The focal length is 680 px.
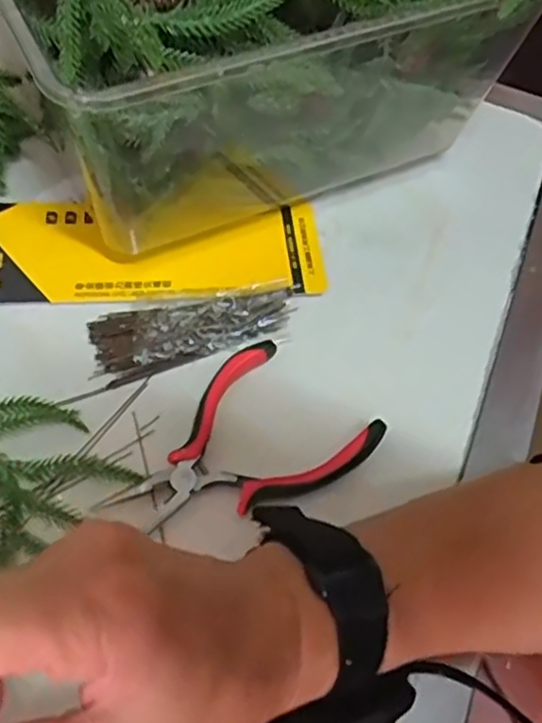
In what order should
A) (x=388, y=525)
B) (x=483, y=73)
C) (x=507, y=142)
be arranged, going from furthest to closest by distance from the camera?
(x=507, y=142)
(x=483, y=73)
(x=388, y=525)

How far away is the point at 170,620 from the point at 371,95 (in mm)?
300

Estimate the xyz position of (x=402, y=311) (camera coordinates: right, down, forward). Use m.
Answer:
(0.078, -0.031, 0.413)

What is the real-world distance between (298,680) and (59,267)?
26.9 centimetres

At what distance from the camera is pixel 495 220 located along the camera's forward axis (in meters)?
0.464

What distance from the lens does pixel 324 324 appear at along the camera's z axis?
1.305 feet

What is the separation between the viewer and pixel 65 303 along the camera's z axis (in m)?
0.387

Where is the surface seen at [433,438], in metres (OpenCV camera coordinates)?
(0.086, 0.040, 0.373)

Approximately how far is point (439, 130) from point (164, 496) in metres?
0.308

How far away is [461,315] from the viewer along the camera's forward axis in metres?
0.418

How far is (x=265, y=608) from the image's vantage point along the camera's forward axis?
232 mm

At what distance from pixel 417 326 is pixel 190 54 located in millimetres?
202

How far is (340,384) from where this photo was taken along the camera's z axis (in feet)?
1.268

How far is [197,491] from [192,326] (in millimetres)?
95

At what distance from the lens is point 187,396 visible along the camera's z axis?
0.370 meters

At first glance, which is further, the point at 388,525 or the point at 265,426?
the point at 265,426

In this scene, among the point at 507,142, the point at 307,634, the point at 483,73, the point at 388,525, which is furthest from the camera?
the point at 507,142

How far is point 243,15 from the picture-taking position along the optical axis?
0.311 metres

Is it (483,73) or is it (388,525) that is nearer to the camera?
(388,525)

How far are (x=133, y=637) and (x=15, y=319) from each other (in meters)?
0.242

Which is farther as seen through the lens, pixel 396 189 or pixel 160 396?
pixel 396 189

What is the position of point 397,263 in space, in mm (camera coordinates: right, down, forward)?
(79, -62, 433)

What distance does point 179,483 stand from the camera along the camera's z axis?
33.5 centimetres
